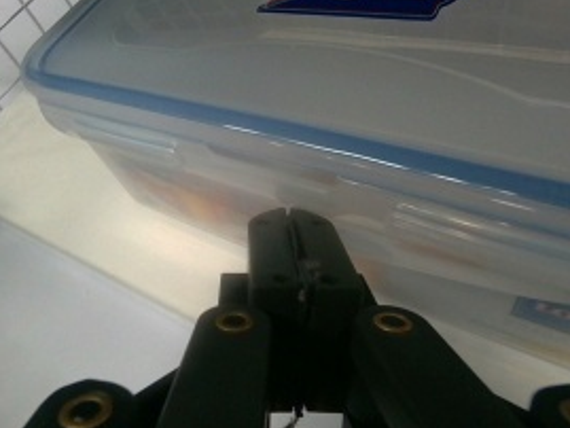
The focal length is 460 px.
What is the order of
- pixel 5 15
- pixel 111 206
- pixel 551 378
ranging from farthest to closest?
1. pixel 5 15
2. pixel 111 206
3. pixel 551 378

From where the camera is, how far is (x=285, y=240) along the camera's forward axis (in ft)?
0.299

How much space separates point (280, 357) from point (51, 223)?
5.83 inches

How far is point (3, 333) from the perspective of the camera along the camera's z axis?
0.176 metres

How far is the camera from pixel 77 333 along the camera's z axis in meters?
0.169

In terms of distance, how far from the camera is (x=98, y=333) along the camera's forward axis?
0.167 metres

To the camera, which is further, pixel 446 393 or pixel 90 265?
pixel 90 265

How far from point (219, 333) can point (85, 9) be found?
0.146m

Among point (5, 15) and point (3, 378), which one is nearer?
point (3, 378)

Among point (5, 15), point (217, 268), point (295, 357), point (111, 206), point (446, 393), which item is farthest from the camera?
point (5, 15)

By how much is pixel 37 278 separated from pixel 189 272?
0.263ft

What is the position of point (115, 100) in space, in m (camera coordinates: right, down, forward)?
(-0.042, -0.028, 0.110)

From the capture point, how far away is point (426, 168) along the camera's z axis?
7.9cm

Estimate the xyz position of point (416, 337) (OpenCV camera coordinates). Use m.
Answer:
(0.019, 0.018, 0.070)

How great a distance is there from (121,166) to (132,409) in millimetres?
116

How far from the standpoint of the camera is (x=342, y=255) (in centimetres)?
8.7

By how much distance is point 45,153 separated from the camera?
0.218m

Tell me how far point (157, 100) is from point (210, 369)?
0.218 feet

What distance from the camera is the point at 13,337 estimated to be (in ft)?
0.569

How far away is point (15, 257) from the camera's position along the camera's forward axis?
0.199m

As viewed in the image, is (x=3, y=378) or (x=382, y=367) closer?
(x=382, y=367)

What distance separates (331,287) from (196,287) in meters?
0.085

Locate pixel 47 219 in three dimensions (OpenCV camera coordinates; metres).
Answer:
(-0.103, 0.002, 0.191)
